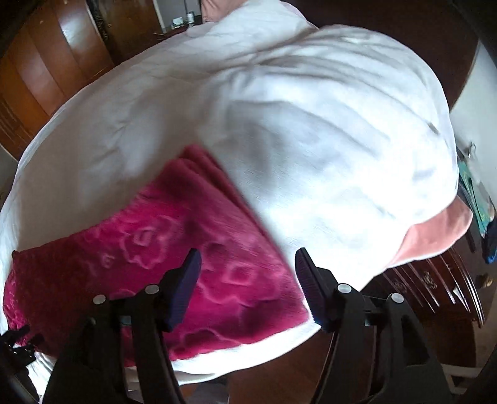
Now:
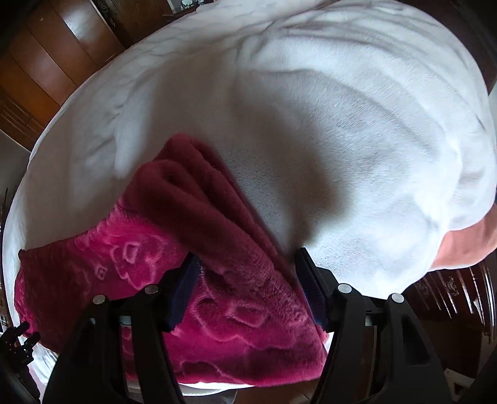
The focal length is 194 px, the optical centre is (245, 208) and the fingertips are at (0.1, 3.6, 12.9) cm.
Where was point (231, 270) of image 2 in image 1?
[229, 238]
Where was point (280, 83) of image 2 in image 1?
[261, 112]
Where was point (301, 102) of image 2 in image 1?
[275, 126]
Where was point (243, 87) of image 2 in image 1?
[234, 114]
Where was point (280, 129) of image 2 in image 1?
[260, 144]
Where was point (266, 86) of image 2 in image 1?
[251, 114]
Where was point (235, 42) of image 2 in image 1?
[227, 76]
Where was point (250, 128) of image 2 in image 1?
[239, 144]
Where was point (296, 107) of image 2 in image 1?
[271, 129]
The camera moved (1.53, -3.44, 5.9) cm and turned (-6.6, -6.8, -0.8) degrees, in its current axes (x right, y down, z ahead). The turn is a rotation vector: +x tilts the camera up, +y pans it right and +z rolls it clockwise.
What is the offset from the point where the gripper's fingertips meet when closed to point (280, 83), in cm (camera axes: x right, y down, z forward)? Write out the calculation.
In image 1: (261, 112)
Lens distortion: too large to triangulate
Estimated depth ≈ 14.4 cm
Right of the camera ≈ 3.1 cm
Down from the camera ≈ -11.1 cm
Offset = (right, down, depth) - fingertips = (3.1, -11.1, 14.4) - (0.1, 3.6, 12.9) = (3.0, -14.7, 1.5) cm
Would closing now pinch that exact spot? no
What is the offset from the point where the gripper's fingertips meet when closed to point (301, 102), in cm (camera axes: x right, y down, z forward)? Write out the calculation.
In image 1: (275, 126)
Lens distortion: too large to triangulate
Estimated depth ≈ 13.9 cm
Right of the camera ≈ 4.6 cm
Down from the camera ≈ -8.8 cm
Offset = (right, down, depth) - fingertips = (4.6, -8.8, 13.9) - (0.1, 3.6, 12.9) = (4.5, -12.4, 1.0) cm
Would closing now pinch that exact spot? no
